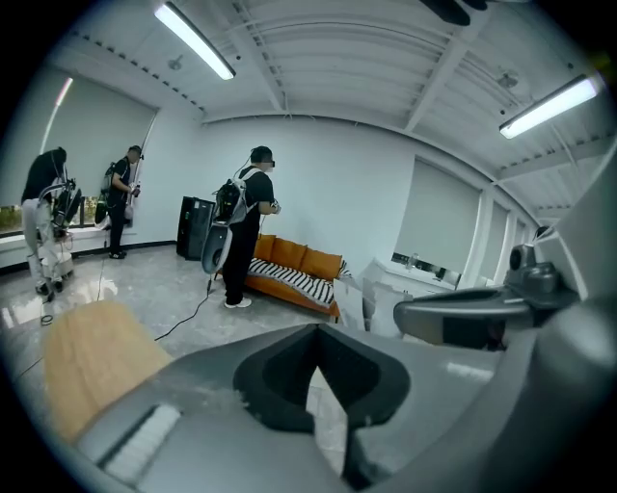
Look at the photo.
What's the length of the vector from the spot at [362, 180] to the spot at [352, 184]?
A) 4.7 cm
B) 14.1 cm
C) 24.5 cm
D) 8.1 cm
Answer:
B) 14.1 cm
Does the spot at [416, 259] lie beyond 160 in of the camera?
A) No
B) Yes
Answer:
A) No
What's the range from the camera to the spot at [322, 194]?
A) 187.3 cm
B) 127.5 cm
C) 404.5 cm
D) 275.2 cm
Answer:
A) 187.3 cm
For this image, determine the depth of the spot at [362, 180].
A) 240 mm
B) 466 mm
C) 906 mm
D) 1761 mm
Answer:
D) 1761 mm
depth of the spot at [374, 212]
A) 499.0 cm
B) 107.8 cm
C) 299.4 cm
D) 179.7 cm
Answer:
D) 179.7 cm
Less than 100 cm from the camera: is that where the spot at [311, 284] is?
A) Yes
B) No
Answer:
B) No
